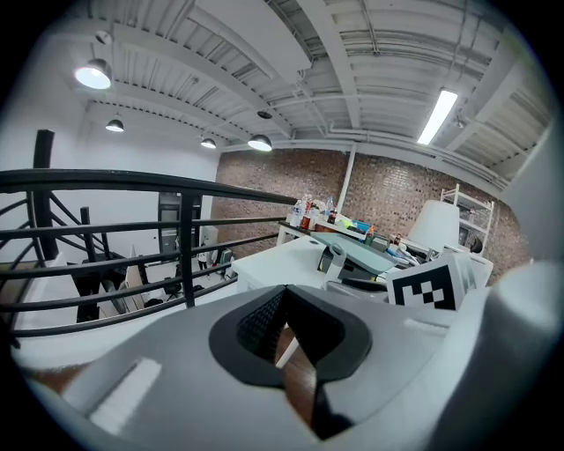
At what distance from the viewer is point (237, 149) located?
4747 millimetres

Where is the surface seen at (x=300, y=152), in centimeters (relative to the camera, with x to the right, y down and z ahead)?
(53.8, -193.9, 345.8)

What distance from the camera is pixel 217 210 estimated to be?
5.643m

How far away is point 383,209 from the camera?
8.043ft

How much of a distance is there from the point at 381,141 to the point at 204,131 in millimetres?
5394

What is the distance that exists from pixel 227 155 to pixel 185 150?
5.795 ft

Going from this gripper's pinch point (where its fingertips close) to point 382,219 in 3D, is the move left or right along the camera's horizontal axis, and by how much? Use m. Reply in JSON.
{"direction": "right", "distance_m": 2.178}

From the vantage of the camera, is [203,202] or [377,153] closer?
[377,153]

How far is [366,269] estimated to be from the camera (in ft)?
1.146

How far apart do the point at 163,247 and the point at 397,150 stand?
850.2 cm

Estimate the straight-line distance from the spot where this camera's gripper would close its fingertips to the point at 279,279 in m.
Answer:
0.285

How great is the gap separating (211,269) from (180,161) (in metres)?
5.340

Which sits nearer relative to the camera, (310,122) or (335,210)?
(335,210)

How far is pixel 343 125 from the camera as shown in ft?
8.613

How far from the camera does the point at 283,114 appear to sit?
279.0cm

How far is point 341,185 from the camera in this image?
295.2 centimetres

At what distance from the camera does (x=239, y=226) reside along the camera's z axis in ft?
15.595

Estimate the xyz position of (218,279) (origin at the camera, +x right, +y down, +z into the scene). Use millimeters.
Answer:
(-2107, 1920, 3966)

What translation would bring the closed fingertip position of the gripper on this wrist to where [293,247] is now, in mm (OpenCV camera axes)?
(50, 72, 518)

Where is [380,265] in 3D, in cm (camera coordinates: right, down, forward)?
(32.5, 14.4, 36.9)

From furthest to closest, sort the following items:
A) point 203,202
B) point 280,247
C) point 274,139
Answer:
point 203,202 > point 274,139 > point 280,247

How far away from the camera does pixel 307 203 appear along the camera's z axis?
123.0 cm

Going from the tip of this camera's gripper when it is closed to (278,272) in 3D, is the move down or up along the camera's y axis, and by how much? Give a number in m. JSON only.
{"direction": "down", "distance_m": 0.107}

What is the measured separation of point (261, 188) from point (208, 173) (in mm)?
2866

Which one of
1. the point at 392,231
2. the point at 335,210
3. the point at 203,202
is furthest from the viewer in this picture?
the point at 203,202

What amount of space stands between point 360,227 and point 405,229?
7.541ft

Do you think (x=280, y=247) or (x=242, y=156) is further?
(x=242, y=156)
